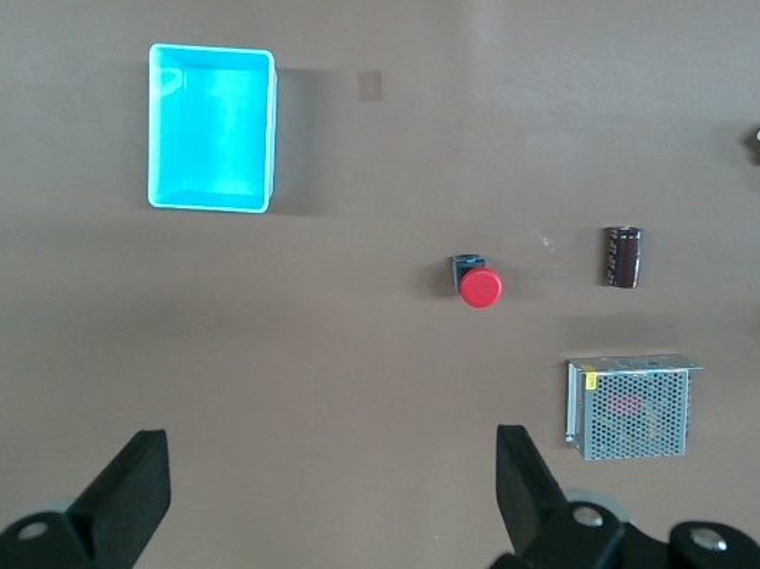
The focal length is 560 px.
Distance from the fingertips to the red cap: 15 in.
